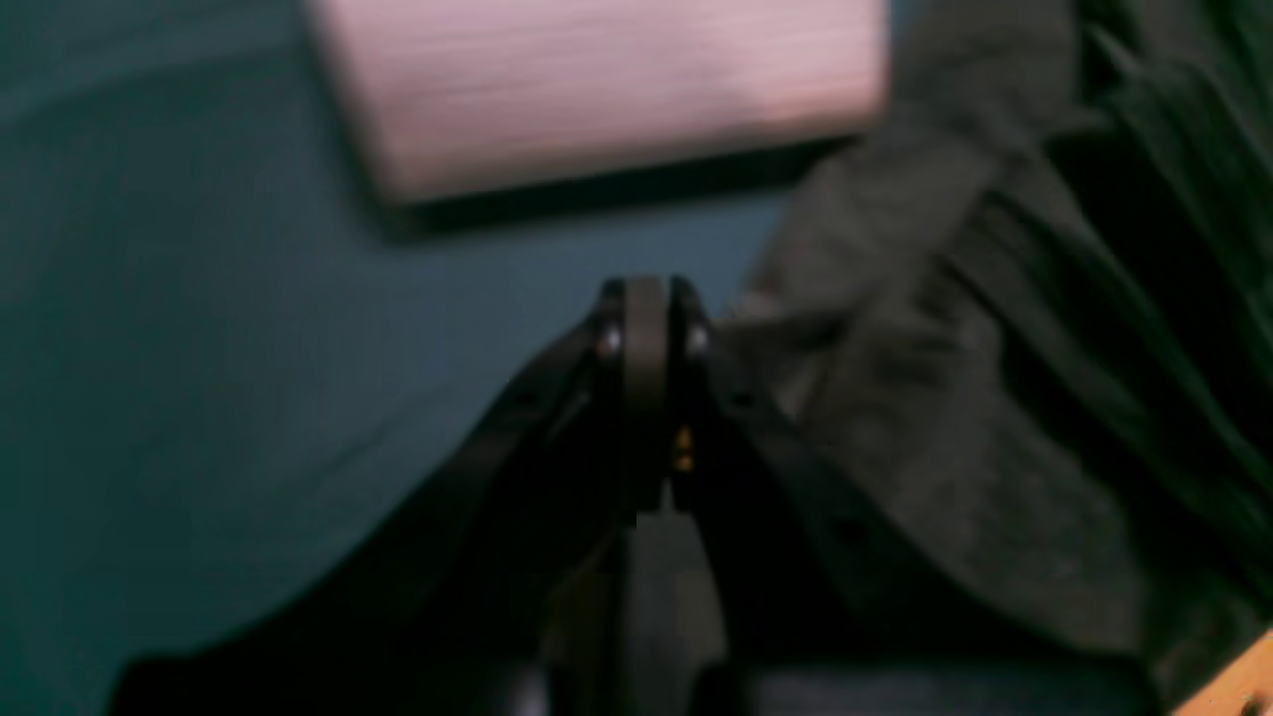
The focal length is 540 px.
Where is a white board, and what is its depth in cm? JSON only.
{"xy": [606, 90], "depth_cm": 13.6}
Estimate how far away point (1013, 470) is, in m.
0.150
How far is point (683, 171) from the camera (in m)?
0.142
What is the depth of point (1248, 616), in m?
0.145
